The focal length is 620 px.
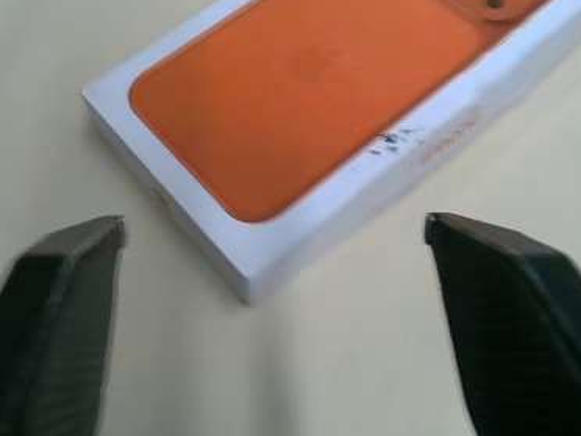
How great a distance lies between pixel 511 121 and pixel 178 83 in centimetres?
12.6

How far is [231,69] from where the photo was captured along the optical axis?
8.48 inches

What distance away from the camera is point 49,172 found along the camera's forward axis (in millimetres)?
232

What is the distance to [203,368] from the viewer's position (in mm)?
199

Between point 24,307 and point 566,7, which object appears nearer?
point 24,307

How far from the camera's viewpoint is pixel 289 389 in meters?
0.195

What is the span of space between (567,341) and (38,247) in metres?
0.064

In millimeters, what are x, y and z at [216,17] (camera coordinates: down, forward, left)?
(-75, 226, 28)

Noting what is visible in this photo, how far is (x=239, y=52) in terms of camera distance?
0.219 meters

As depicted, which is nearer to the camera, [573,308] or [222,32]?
[573,308]

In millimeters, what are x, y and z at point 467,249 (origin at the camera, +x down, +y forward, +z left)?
(4, 91, -25)

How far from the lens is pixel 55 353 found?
63 millimetres

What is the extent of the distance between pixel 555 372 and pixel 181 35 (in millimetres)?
189

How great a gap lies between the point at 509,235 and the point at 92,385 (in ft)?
0.198

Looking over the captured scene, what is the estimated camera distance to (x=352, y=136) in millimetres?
202

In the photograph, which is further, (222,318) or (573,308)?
(222,318)

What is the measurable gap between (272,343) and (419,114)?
8.8 centimetres

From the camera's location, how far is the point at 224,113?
20.7 centimetres

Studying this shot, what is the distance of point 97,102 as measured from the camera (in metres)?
0.210

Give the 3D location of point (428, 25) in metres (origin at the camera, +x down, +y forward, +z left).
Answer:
(-0.069, 0.222, -0.049)

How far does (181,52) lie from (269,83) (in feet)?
0.116
